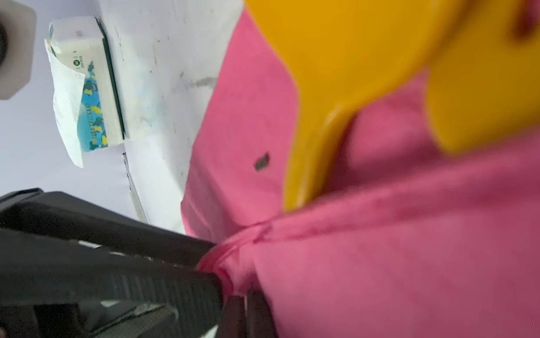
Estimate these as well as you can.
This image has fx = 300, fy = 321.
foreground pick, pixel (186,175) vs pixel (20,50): pixel (20,50)
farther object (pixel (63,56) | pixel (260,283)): pixel (63,56)
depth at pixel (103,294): 3.3 inches
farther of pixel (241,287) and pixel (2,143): pixel (2,143)
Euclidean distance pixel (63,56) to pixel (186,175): 10.1 inches
